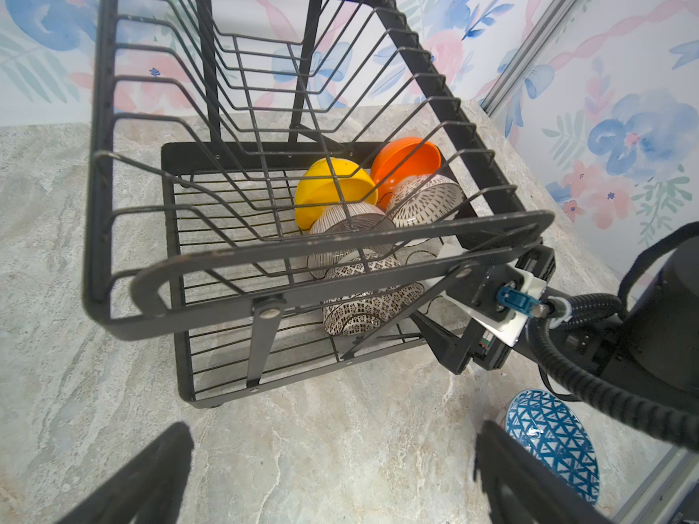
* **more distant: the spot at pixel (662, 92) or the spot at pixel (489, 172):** The spot at pixel (662, 92).
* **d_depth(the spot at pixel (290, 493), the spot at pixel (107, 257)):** 170 millimetres.
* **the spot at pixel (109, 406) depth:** 265 millimetres.
